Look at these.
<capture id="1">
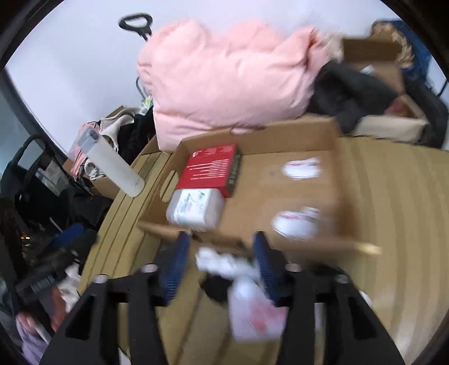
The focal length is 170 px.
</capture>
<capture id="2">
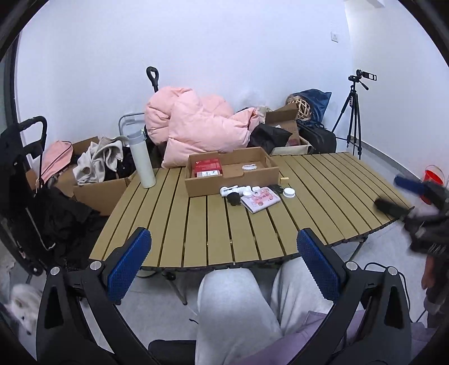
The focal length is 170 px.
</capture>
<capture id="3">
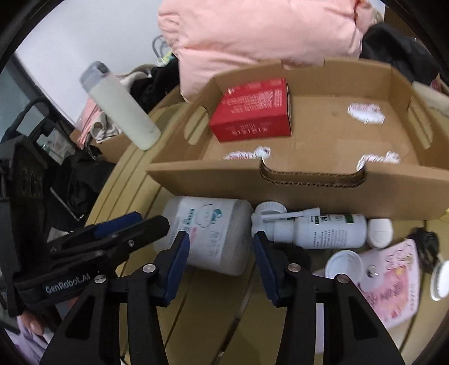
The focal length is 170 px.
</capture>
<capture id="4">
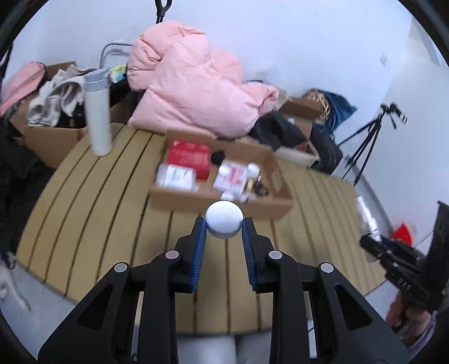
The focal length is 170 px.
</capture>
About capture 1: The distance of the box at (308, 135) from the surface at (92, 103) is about 151.4 cm.
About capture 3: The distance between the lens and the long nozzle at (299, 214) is 11.9 cm.
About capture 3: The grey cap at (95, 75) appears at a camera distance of 18.5 cm.
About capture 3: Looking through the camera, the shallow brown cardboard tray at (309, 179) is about 10.1 cm away.
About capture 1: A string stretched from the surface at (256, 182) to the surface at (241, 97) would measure 15.2 cm.
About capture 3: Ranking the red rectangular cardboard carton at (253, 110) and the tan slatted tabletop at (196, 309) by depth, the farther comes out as the red rectangular cardboard carton.
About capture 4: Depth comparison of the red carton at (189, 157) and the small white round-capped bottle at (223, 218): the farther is the red carton.
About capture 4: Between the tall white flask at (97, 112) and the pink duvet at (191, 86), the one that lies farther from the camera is the pink duvet.
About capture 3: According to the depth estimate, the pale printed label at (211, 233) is 12.5 cm from the camera.
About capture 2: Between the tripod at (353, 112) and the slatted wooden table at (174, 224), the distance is 146.1 cm.
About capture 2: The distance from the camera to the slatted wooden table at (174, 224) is 45.2 cm.
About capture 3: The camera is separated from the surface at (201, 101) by 22.6 cm.
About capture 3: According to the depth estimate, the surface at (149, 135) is 31.9 cm from the camera.
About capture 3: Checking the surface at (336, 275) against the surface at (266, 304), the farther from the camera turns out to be the surface at (266, 304).
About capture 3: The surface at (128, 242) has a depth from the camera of 9.9 cm.
